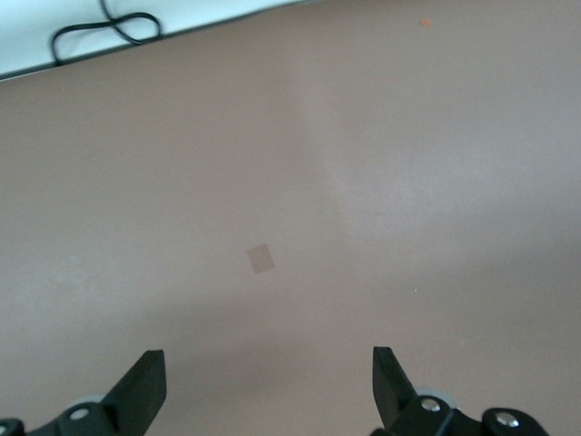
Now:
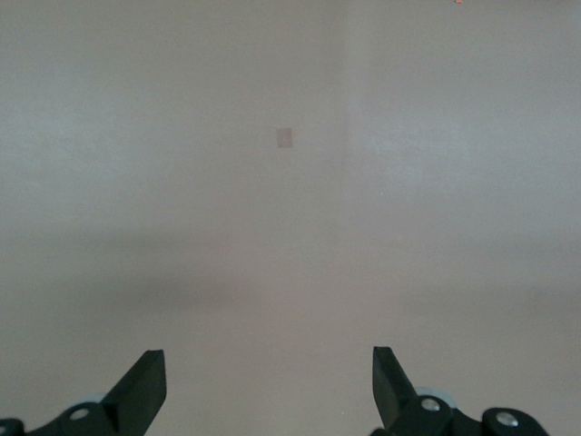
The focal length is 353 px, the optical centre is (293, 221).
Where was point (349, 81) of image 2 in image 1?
[321, 159]
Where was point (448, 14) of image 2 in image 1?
[419, 40]
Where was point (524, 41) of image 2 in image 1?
[527, 38]
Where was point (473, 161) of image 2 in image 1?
[524, 206]
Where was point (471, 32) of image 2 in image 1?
[455, 50]
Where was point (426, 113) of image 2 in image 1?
[436, 166]
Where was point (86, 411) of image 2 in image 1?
on the gripper
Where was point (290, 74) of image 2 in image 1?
[242, 176]
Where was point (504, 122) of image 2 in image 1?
[544, 143]
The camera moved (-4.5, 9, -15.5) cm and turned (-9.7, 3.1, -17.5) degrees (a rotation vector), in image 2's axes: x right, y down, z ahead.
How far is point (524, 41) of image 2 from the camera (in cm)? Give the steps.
Same point in image 1: (527, 38)
Lens distortion: small
Corrected for the turn = (527, 38) rotated by (9.7, -3.1, 17.5) degrees = (574, 49)
Parallax in x = 574 - 524 = 50 px
Pixels from centre = 574 - 293 = 281 px
Depth = (focal length * move right - pixels from centre * move ahead) / parallax = (353 * (-4.5) - 281 * (-15.5)) / 50 = (-1588.5 - (-4355.5)) / 50 = 2767 / 50 = 55.3 cm
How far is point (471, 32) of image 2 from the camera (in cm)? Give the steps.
Same point in image 1: (455, 50)
Lens distortion: small
Corrected for the turn = (455, 50) rotated by (9.7, -3.1, 17.5) degrees = (501, 36)
Parallax in x = 501 - 471 = 30 px
Pixels from centre = 501 - 293 = 208 px
Depth = (focal length * move right - pixels from centre * move ahead) / parallax = (353 * (-4.5) - 208 * (-15.5)) / 30 = (-1588.5 - (-3224)) / 30 = 1635.5 / 30 = 54.5 cm
